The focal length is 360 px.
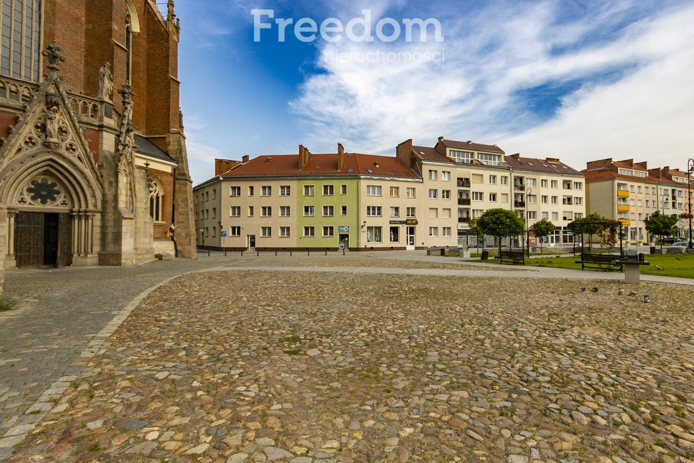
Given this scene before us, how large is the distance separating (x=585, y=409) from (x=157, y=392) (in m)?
4.14

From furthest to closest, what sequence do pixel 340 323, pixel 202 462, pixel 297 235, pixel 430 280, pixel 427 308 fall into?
pixel 297 235 → pixel 430 280 → pixel 427 308 → pixel 340 323 → pixel 202 462

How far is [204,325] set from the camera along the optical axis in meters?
6.45

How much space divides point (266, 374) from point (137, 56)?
30.2 m

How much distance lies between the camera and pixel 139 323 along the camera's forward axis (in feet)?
21.7

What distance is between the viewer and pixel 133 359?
184 inches

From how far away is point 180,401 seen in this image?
347 cm

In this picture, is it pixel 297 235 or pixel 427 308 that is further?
pixel 297 235

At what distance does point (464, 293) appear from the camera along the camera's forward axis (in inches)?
420

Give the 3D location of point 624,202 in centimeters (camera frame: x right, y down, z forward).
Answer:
(5006, -526, 6512)

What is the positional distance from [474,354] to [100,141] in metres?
21.9

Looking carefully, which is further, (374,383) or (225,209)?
(225,209)

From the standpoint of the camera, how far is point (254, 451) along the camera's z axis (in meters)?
2.65

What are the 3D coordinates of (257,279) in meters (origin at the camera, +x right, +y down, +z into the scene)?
(-3.51, 1.88, 14.10)

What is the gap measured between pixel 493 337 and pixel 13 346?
7077mm

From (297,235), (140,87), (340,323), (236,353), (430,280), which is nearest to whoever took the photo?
(236,353)

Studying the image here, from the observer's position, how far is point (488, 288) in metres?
11.9

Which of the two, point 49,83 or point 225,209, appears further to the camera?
point 225,209

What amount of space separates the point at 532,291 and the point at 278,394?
998 centimetres

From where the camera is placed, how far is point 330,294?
10383 millimetres

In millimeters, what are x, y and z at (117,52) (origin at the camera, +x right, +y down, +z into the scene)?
(-13870, -10817, 21828)

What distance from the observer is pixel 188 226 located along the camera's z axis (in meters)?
27.6

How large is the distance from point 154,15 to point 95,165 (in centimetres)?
1510
